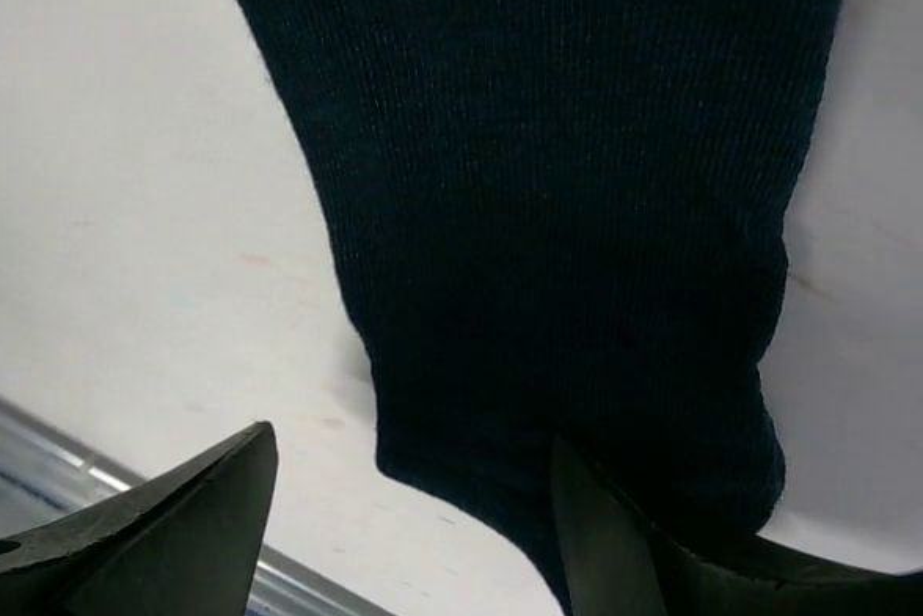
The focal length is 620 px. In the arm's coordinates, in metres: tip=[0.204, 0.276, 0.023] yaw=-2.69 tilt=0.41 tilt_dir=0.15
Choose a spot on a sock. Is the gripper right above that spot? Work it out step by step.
Sock: pixel (554, 172)
Spot straight below the gripper: (422, 418)
Offset right in the picture ≈ 0.023 m
Offset up in the picture ≈ 0.068 m
Picture right, in the arm's axes = (cos(yaw), sin(yaw)) = (cos(-2.69), sin(-2.69)) = (-0.900, -0.436)
Picture up, in the arm's axes = (-sin(yaw), cos(yaw)) = (0.436, -0.900)
Move = offset right · picture right + offset up · picture up = 0.023 · (-0.900, -0.436) + 0.068 · (0.436, -0.900) = (0.009, -0.071) m
Target = tip + move = (0.204, 0.276) + (0.009, -0.071) = (0.213, 0.205) m
Length of the move = √(0.009² + (-0.071)²) = 0.072 m
Lined up (within 0.02 m)? 0.072 ≥ 0.02, so no
